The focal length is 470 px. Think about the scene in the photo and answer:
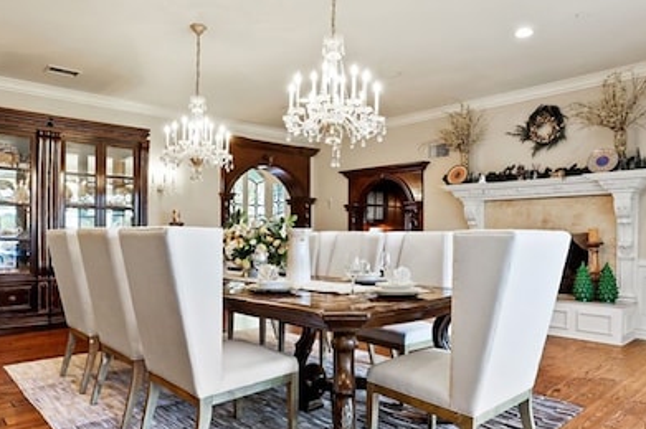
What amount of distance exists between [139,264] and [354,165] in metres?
5.71

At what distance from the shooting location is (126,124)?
587 centimetres

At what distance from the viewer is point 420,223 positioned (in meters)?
6.56

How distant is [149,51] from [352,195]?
12.9ft

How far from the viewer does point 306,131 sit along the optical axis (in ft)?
10.3

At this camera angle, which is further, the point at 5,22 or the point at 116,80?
the point at 116,80

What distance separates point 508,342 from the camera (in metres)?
1.75

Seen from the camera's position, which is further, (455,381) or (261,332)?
(261,332)

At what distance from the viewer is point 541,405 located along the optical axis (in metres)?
2.86

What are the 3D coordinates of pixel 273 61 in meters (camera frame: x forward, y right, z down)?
(4.61, -0.50, -1.49)

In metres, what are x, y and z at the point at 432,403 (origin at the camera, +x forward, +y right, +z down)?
(1.83, 0.43, 0.75)

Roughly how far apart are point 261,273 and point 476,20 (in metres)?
2.69

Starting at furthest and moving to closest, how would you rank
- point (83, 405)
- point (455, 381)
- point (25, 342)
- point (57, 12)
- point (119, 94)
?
point (119, 94), point (25, 342), point (57, 12), point (83, 405), point (455, 381)

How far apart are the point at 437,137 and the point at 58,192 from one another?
4.71 metres

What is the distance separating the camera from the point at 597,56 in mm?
4565

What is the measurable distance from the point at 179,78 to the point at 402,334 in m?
3.73

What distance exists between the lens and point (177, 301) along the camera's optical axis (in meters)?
1.80

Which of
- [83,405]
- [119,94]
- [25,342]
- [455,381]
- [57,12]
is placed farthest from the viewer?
[119,94]

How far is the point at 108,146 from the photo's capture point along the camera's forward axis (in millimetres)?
5292

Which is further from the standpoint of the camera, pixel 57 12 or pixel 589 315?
pixel 589 315

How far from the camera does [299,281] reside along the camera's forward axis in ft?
9.14

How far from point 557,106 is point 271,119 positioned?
372 centimetres

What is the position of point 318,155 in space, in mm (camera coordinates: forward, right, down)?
(7902, -98, -979)
